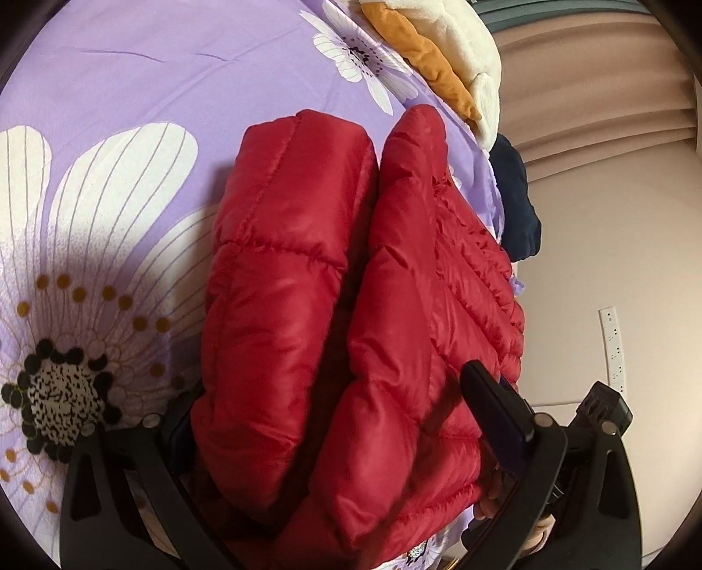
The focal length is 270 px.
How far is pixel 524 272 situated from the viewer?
1151 mm

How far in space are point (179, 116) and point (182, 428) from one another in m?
0.143

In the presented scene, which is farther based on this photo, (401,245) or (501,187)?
(501,187)

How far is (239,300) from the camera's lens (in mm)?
68

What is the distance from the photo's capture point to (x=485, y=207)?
55.0cm

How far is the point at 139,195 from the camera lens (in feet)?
0.269

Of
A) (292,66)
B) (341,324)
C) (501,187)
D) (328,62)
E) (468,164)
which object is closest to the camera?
(341,324)

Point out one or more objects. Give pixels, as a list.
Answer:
- power strip (614,346)

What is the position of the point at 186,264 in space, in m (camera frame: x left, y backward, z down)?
(0.068, -0.096, -0.009)

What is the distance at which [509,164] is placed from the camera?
1.774 ft

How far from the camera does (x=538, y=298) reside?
41.24 inches

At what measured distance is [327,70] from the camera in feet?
0.742

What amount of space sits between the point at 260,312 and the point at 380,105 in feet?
1.203

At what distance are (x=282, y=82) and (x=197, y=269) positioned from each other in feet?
0.567

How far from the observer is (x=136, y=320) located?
0.245 ft

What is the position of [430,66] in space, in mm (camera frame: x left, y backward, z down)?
(-133, -327, -371)

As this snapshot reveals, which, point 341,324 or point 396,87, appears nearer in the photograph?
point 341,324

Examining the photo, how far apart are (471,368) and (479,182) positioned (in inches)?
20.84
